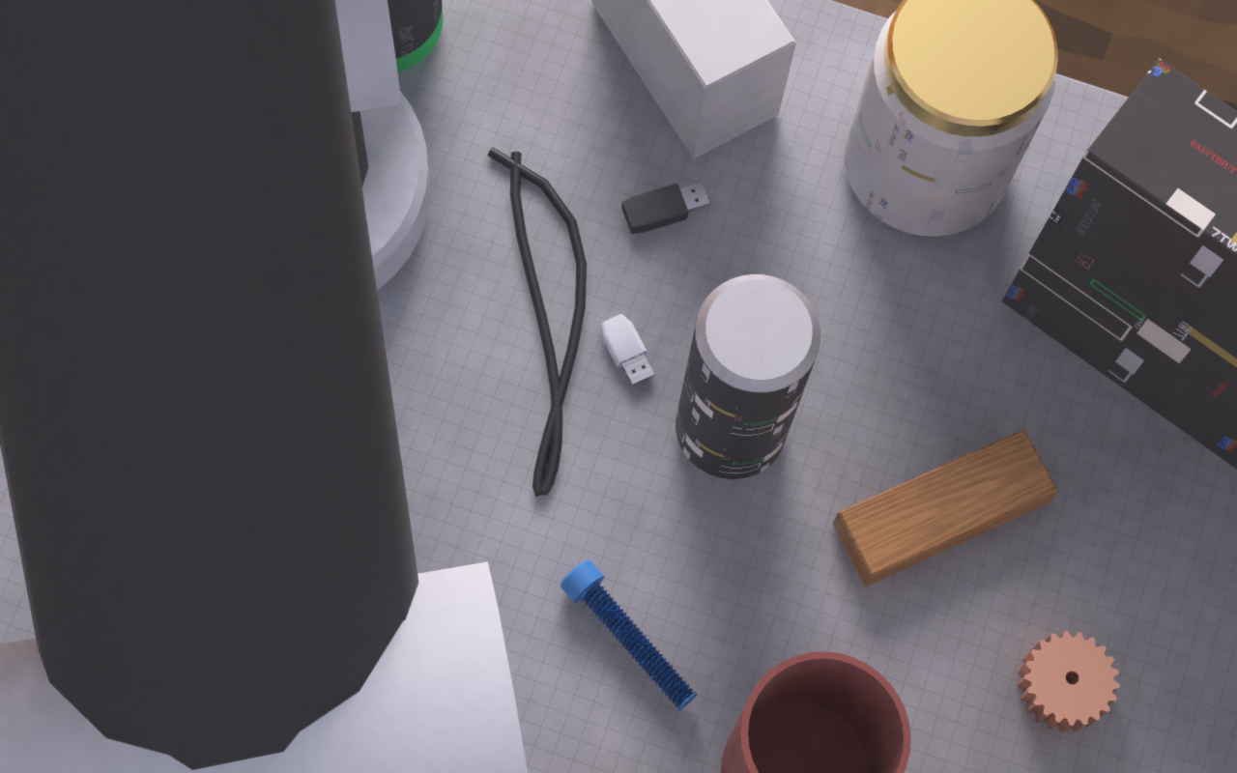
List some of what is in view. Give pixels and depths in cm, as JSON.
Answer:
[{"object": "jar", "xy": [949, 110], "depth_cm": 96.2}, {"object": "USB stick", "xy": [663, 207], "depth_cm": 106.6}]

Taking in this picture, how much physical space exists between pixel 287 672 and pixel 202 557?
0.03 meters

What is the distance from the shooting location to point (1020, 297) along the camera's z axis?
1049 millimetres

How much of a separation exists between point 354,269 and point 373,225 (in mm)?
606

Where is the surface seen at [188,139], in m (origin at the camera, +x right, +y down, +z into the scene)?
(-0.079, -0.045, 0.398)

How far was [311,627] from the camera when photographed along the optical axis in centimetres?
42.4

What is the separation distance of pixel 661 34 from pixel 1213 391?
30.6 centimetres

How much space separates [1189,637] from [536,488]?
1.024 ft

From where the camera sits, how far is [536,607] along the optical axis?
100.7cm

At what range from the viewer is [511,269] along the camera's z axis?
1.06m

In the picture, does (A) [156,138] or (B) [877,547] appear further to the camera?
(B) [877,547]

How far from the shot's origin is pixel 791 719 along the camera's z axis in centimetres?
99.0

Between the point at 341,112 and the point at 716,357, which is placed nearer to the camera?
the point at 341,112

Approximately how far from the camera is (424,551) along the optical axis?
3.324 feet

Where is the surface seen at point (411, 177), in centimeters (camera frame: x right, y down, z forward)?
(-9.9, -10.0, 103.8)

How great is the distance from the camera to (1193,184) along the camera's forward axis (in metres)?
0.90

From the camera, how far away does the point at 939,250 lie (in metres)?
1.07

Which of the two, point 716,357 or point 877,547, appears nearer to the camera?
point 716,357
